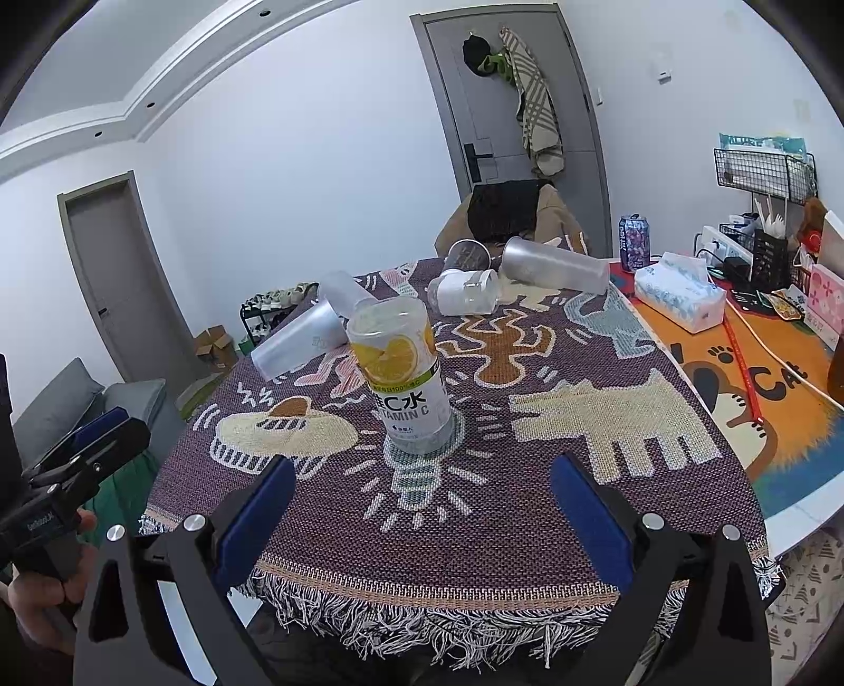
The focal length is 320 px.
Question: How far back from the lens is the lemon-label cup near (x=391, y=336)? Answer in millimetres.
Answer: 224 mm.

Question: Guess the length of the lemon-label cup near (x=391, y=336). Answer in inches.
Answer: 5.5 in.

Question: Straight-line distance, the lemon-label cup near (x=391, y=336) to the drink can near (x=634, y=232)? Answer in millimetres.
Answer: 547 mm.

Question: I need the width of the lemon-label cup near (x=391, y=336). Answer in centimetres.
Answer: 5.6 cm.

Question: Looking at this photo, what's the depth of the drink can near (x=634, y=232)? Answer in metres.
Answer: 0.483 m.

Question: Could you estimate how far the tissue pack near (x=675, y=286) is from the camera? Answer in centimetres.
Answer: 35.0 cm.

